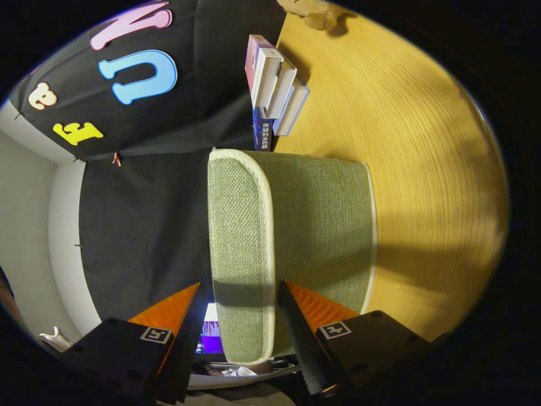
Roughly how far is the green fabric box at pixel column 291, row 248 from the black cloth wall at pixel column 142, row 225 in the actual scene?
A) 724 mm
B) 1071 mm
B)
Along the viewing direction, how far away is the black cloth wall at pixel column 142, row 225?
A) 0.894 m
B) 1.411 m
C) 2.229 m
A)
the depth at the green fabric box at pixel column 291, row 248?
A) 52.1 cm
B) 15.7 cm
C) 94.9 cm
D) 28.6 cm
B)
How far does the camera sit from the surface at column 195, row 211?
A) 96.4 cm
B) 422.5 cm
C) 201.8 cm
A)
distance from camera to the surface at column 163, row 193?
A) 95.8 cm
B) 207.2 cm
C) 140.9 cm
A)
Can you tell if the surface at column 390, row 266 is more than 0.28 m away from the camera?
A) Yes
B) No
B)
